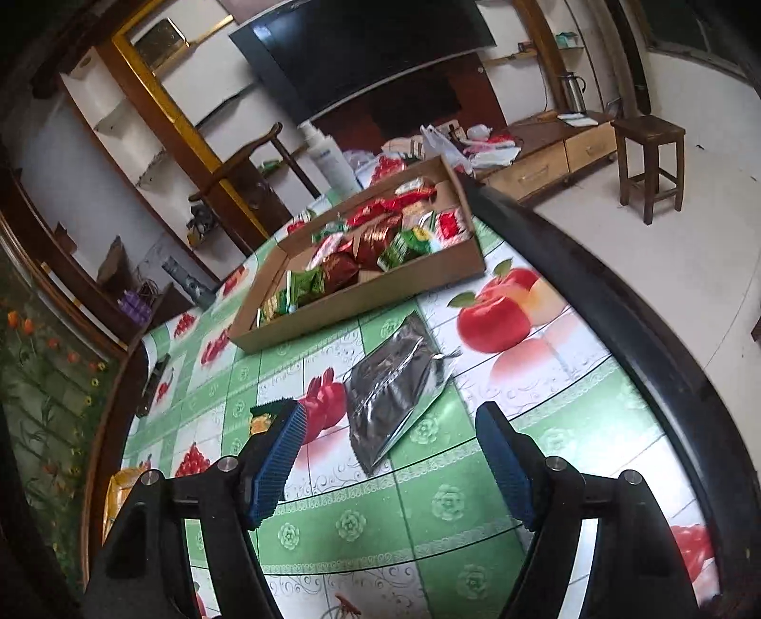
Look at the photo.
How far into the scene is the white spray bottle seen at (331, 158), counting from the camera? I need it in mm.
390 mm or so.
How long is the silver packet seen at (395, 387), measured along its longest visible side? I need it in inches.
I'd guess 3.6 in.
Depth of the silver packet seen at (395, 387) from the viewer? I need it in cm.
About 19.0 cm.
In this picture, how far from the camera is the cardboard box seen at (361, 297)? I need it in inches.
Depth: 10.0 in.
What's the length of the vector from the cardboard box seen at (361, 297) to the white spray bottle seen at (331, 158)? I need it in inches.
That's roughly 10.9 in.
